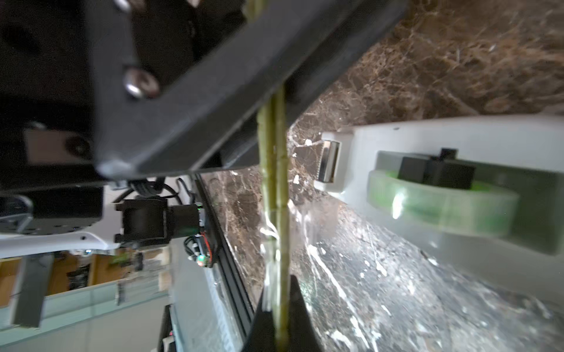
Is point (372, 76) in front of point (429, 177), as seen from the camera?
Nope

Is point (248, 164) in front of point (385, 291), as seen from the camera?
Yep

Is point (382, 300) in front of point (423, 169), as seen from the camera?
Nope

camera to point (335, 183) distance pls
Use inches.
5.2 in

